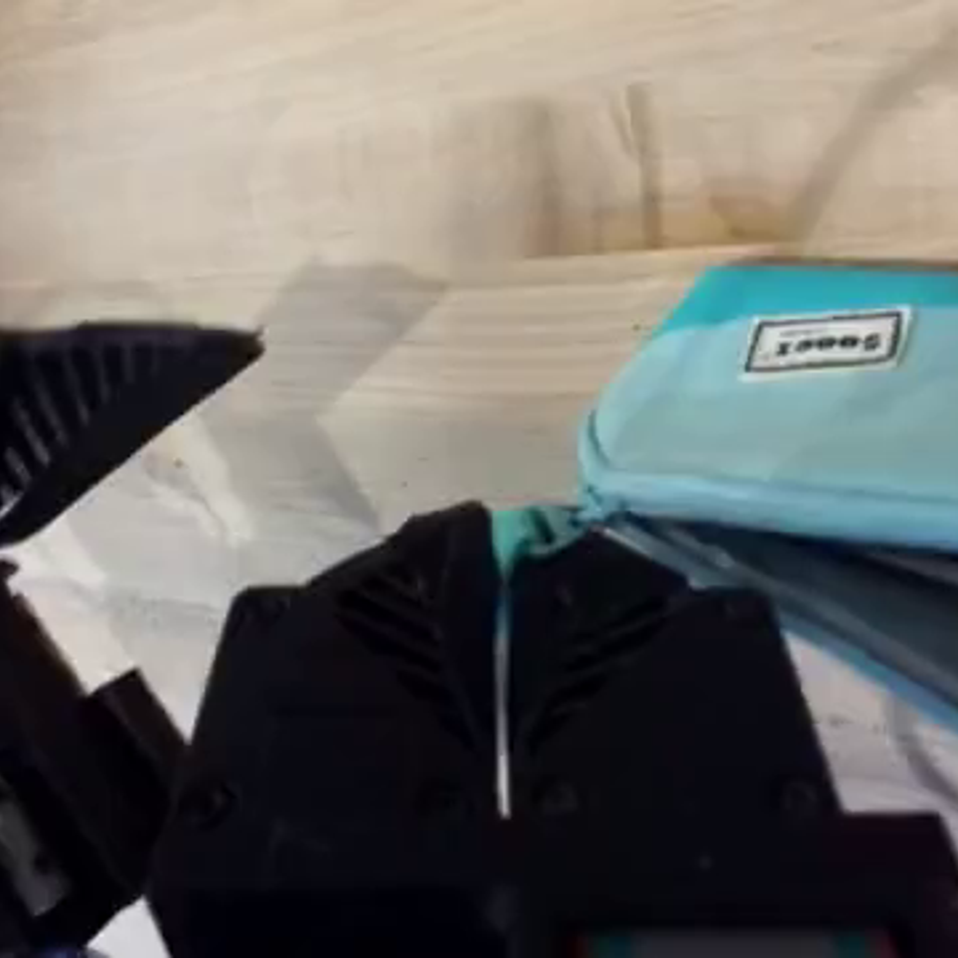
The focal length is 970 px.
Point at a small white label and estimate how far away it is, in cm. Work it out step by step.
Location: (834, 341)
Edges: (750, 347), (903, 336)
Size in pixels = √((903 − 750)² + (347 − 336)²) = 153 px
Real size ≈ 3.4 cm
Distance from the camera = focal length × real size ÷ size in pixels = 970 × 3.4 ÷ 153 = 21.6 cm
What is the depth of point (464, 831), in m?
0.10
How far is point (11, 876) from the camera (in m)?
0.23
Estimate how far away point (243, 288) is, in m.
0.36
